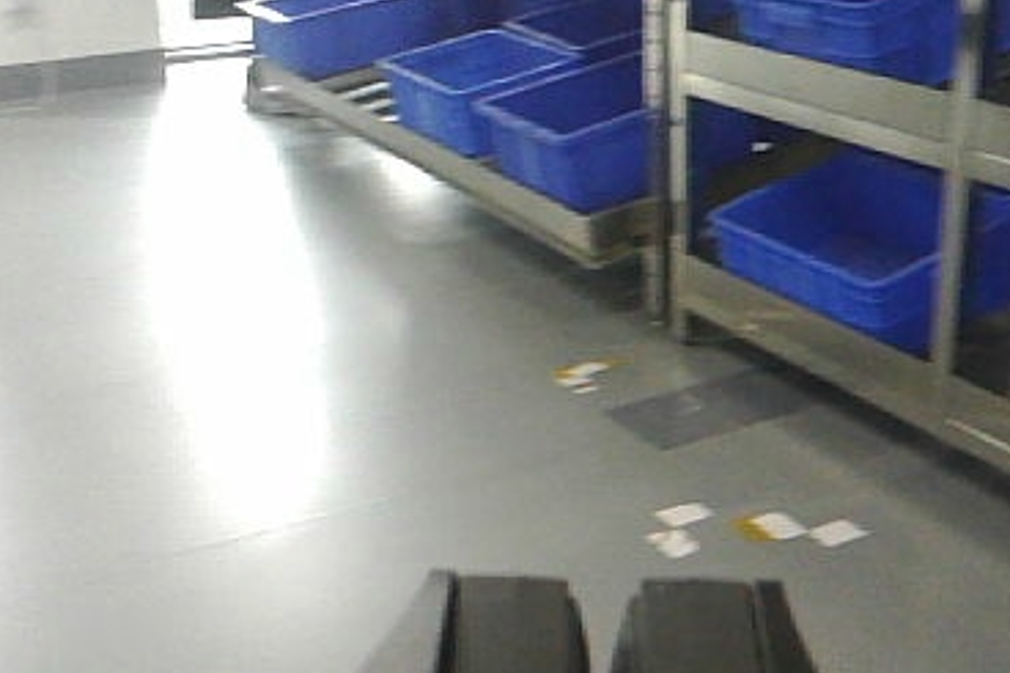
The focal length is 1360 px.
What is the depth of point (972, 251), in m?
1.879
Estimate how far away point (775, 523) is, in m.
1.934
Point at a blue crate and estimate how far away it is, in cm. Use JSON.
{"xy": [454, 67], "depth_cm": 308.3}
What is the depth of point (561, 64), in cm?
288.1
